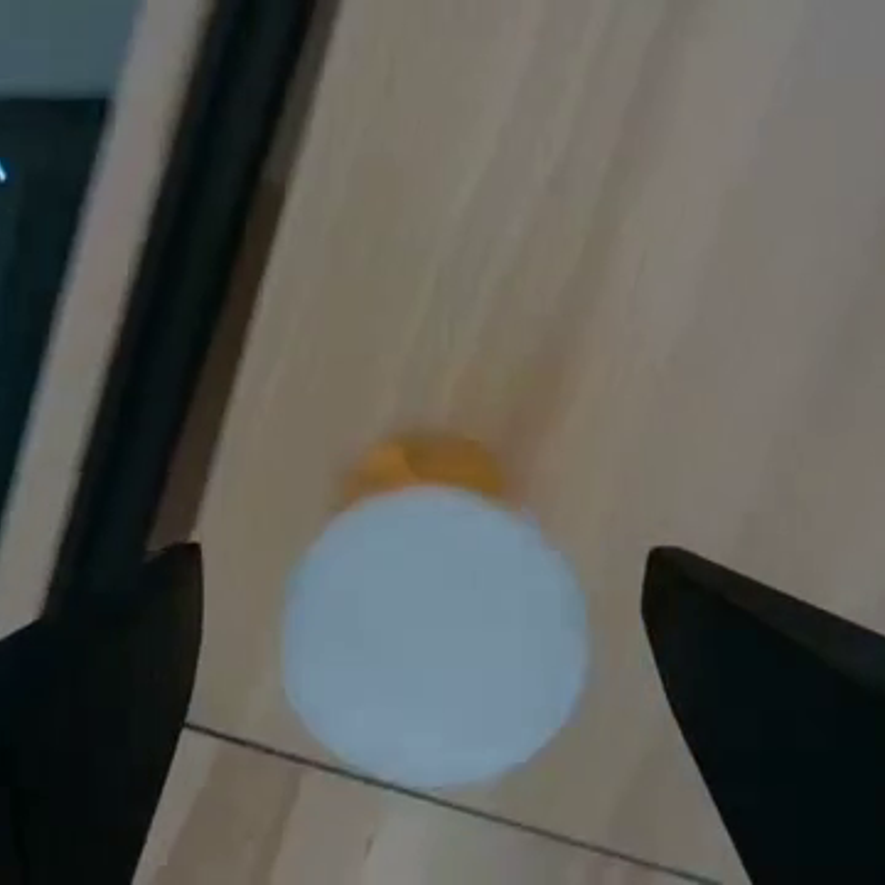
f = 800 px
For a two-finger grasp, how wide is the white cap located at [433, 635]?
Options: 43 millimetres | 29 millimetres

43 millimetres

